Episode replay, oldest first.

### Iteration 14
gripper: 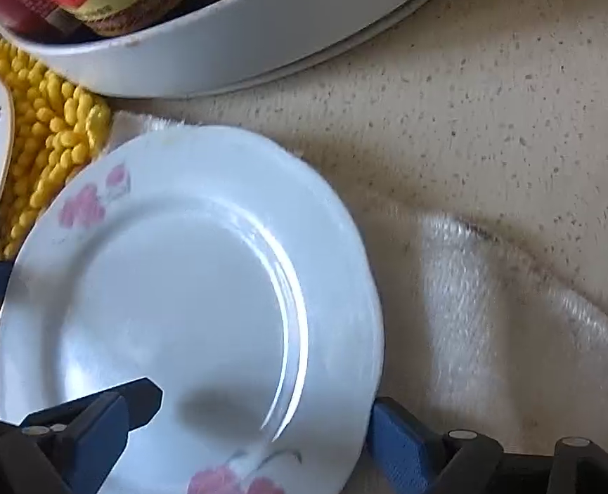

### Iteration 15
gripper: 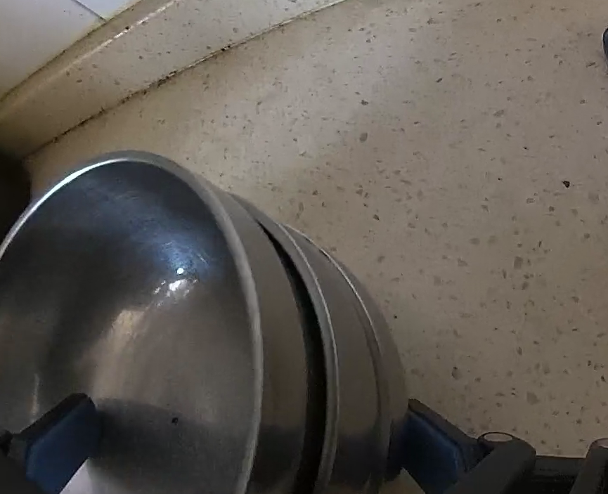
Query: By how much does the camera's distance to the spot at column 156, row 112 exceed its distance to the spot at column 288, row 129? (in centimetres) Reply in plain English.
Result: 4.5 cm, approximately.
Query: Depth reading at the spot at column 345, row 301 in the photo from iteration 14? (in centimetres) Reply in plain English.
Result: Looks like 16.2 cm.
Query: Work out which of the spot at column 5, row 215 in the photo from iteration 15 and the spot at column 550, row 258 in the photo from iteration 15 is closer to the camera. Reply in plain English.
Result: The nearer one is the spot at column 550, row 258 in the photo from iteration 15.
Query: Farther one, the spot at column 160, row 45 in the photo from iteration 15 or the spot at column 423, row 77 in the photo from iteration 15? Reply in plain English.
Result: The spot at column 160, row 45 in the photo from iteration 15 sits farther back.
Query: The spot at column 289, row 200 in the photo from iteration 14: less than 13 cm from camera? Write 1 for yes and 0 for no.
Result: 0
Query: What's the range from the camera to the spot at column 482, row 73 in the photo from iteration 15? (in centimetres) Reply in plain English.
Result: About 17.8 cm.
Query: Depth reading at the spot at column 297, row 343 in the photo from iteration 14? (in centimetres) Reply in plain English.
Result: Close to 17.0 cm.
